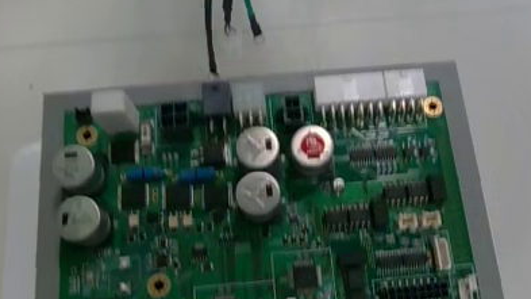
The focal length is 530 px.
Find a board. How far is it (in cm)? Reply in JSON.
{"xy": [364, 282], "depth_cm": 21.8}
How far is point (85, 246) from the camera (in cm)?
22.2
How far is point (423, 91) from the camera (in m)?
0.23
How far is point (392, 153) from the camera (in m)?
0.23
